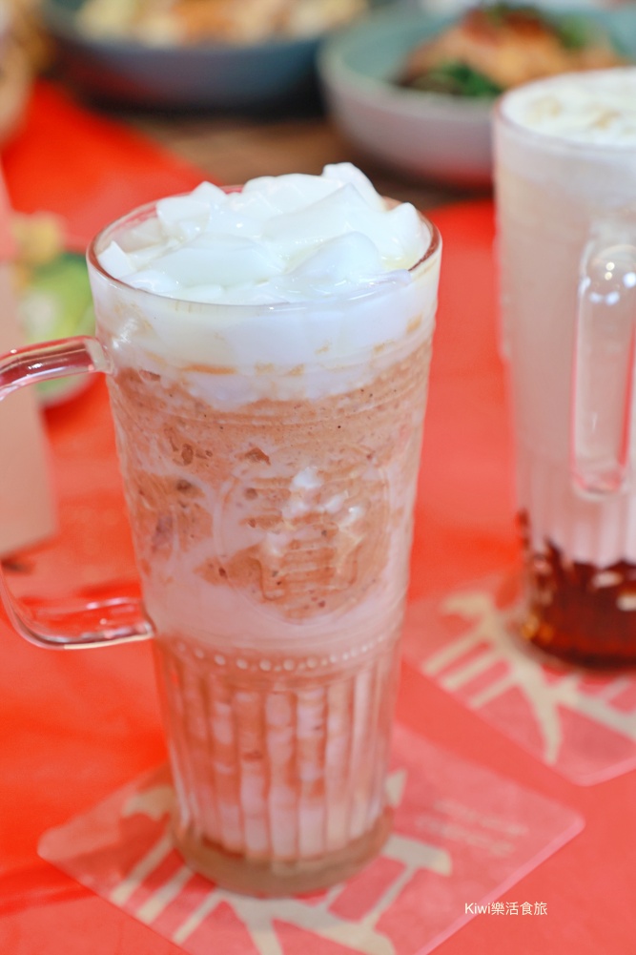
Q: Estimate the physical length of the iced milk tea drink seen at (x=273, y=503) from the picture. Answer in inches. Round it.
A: Looks like 6 in.
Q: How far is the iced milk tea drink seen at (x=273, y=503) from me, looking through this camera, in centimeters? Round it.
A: Close to 38 cm.
